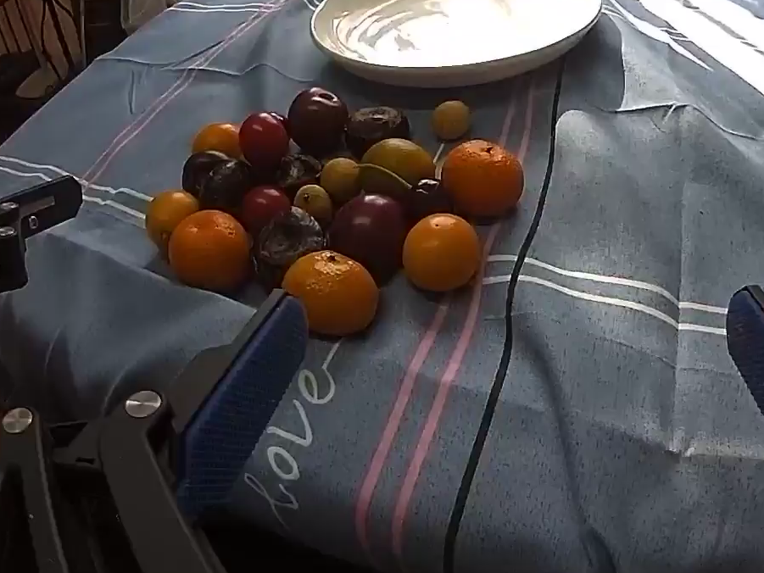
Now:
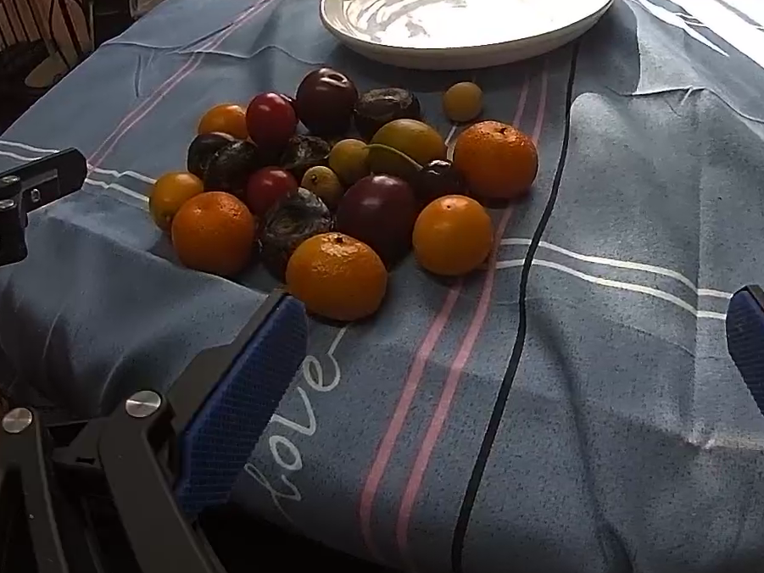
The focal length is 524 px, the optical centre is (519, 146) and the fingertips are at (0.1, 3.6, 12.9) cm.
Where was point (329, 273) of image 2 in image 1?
[322, 291]
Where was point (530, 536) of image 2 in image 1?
[518, 541]
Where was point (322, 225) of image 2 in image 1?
[315, 243]
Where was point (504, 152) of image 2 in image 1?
[491, 170]
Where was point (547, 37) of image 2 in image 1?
[534, 54]
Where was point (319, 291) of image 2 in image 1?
[313, 307]
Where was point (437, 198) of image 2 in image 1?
[426, 217]
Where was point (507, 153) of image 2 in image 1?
[493, 172]
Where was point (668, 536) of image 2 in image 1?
[650, 540]
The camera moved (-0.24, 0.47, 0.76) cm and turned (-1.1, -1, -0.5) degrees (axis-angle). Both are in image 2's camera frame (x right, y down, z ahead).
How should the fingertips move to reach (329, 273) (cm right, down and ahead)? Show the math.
Match in image 1: (322, 291)
Lens distortion: too large to triangulate
Depth ~ 19.7 cm
Right of the camera ~ -7.7 cm
Down from the camera ~ 5.1 cm
From the fingertips = (right, down, depth) - fingertips = (-7.7, 5.1, 19.7) - (0.1, 3.6, 12.9) = (-7.8, 1.5, 6.8) cm
Between the fingers? no
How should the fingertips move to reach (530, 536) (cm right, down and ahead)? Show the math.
Match in image 1: (518, 541)
Lens distortion: too large to triangulate
Depth ~ 13.4 cm
Right of the camera ~ 0.3 cm
Down from the camera ~ 12.5 cm
From the fingertips = (right, down, depth) - fingertips = (0.3, 12.5, 13.4) - (0.1, 3.6, 12.9) = (0.2, 8.9, 0.5) cm
Between the fingers? no
